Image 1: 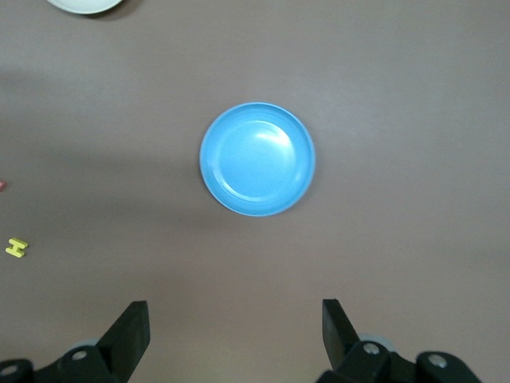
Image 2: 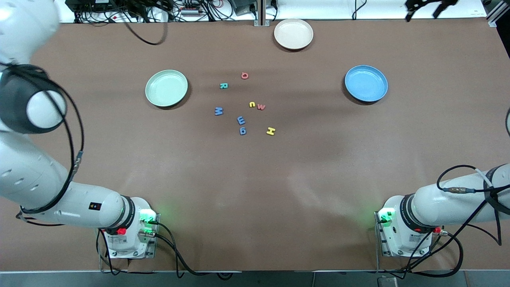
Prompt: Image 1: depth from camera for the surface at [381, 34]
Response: ~20.3 inches

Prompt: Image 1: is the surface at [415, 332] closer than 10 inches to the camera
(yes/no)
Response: no

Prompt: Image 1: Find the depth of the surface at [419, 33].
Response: ~20.2 inches

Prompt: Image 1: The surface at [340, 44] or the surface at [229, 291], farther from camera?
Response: the surface at [229, 291]

